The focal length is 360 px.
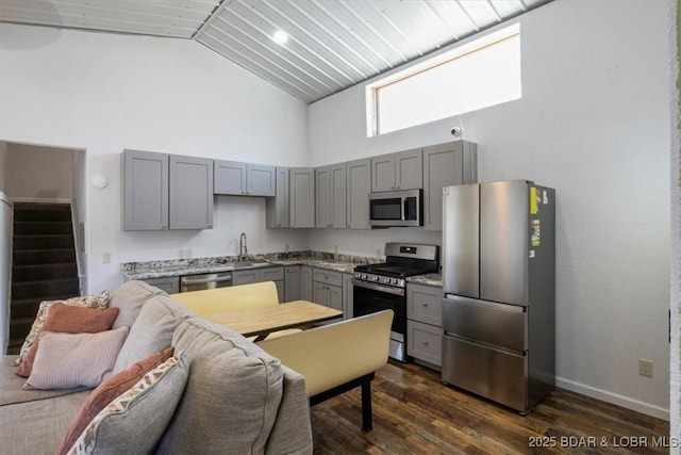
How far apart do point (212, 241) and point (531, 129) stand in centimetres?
402

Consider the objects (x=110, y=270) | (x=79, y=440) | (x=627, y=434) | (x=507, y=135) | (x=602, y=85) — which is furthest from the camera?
(x=110, y=270)

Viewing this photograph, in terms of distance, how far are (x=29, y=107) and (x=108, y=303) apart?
260cm

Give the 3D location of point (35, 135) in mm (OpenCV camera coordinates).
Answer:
(-3140, -943, 3730)

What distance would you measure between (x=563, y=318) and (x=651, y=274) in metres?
0.73

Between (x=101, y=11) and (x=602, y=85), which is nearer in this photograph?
(x=602, y=85)

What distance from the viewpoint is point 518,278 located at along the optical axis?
278cm

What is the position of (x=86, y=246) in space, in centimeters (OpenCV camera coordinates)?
(-285, 22, 407)

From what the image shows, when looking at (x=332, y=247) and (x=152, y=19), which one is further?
(x=332, y=247)

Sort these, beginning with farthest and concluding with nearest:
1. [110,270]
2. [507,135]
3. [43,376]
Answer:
[110,270], [507,135], [43,376]

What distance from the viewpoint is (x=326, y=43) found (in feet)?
13.8

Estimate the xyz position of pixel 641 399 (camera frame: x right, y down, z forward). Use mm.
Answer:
(2277, 1298, 2744)

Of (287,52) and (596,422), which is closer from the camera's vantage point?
(596,422)

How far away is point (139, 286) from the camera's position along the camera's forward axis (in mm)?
2564

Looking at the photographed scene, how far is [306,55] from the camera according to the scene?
454cm

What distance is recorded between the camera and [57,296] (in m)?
4.96

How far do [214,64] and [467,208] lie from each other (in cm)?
390

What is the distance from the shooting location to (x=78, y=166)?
16.0ft

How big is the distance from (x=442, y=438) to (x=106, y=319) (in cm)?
234

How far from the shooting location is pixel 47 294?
16.2ft

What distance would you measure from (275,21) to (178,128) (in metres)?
1.80

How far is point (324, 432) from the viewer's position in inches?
98.8

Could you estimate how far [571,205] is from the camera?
10.2 feet
